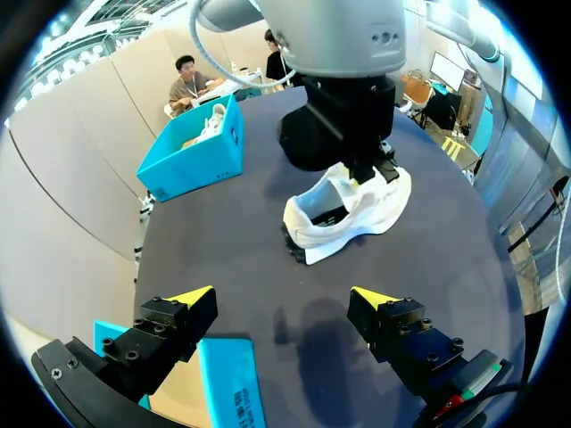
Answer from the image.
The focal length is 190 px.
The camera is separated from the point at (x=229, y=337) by 28 centimeters.
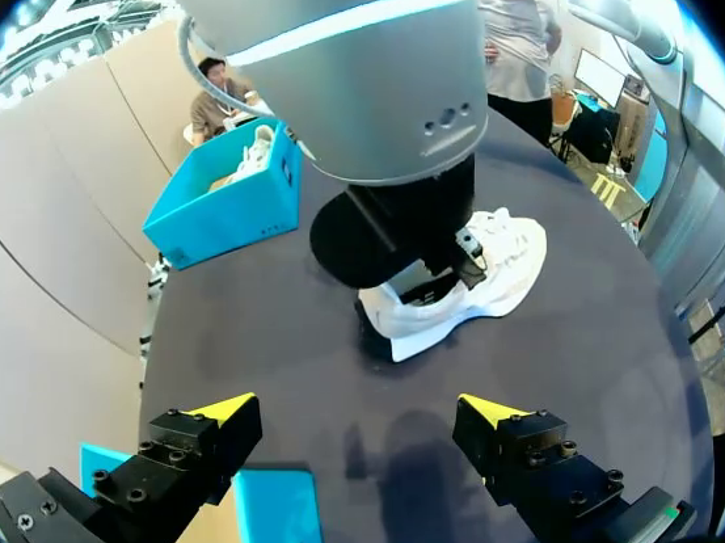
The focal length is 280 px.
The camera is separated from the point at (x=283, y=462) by 26 centimeters.
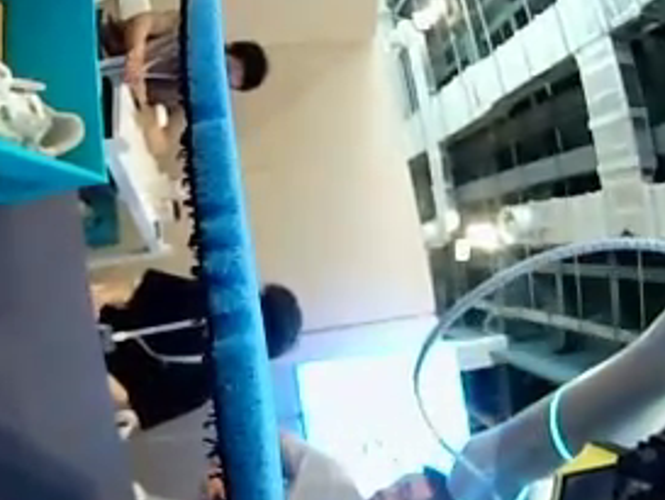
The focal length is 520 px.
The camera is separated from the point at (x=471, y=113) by 638 centimeters.
